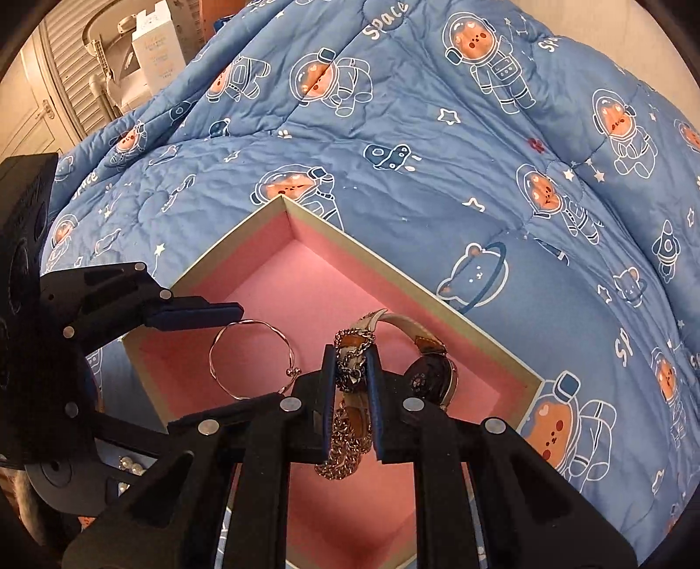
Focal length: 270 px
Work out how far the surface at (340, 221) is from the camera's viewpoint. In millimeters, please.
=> 212 mm.
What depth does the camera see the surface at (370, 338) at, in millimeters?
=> 118 mm.
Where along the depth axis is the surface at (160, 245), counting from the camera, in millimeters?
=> 215 mm.
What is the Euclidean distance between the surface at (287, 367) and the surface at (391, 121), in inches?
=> 11 in.
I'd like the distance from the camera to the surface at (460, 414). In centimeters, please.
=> 14 cm.
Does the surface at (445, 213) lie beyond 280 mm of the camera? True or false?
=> False.
